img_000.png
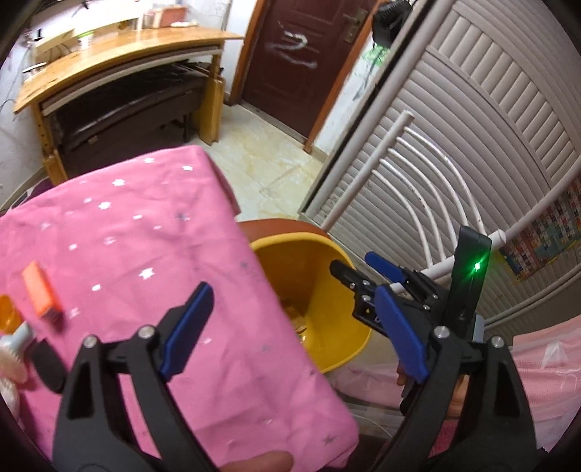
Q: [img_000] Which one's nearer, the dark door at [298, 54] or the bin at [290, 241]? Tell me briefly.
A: The bin is in front.
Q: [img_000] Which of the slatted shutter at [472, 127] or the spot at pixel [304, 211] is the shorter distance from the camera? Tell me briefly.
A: The slatted shutter at [472, 127], it seems.
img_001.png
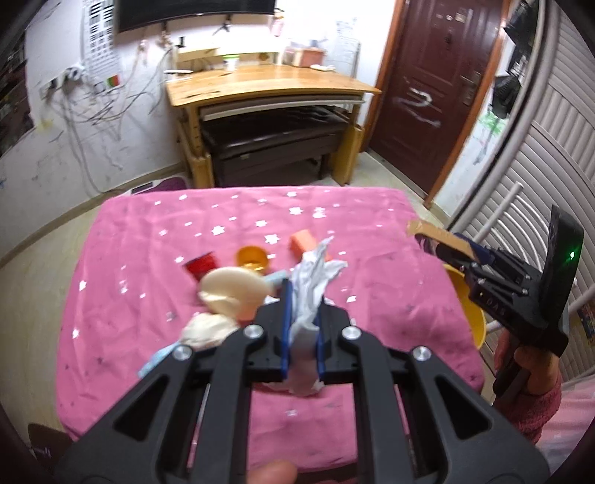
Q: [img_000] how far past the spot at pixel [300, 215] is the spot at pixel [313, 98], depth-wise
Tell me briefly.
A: That's about 8.7 inches.
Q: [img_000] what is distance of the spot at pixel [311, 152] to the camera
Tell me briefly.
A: 63.9 inches from the camera.
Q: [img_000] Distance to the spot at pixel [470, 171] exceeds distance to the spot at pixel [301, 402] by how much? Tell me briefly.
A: The spot at pixel [470, 171] is 17.0 inches farther back.
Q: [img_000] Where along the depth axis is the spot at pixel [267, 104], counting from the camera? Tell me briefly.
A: Looks like 63.6 inches.
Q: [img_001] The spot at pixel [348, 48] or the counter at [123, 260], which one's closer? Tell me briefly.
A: The counter at [123, 260], by the look of it.
